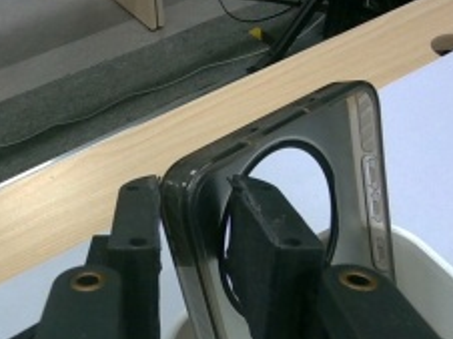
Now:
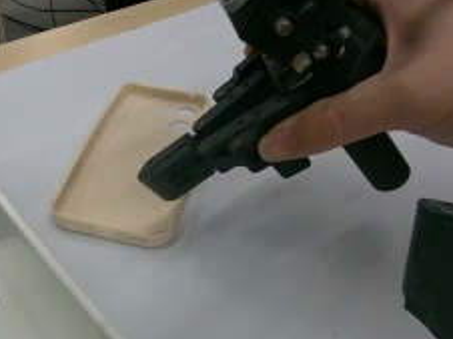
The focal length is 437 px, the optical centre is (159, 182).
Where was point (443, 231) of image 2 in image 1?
on the gripper
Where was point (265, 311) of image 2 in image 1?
out of view
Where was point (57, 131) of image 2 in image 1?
[441, 233]
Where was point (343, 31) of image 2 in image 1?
out of view
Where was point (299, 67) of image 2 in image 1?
out of view
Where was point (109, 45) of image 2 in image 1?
[440, 75]
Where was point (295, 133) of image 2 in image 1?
out of view
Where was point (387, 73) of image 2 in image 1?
out of view
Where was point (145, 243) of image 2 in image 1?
out of view
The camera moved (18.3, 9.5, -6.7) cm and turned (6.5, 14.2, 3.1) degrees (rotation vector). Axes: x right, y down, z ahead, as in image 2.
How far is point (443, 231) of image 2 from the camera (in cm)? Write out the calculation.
Match in image 1: it moves with the camera, so can't triangulate
Depth by eye ≈ 8.1 cm
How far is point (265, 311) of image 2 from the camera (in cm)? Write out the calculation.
Match in image 1: out of view, so can't triangulate
Depth by eye ≈ 23.8 cm
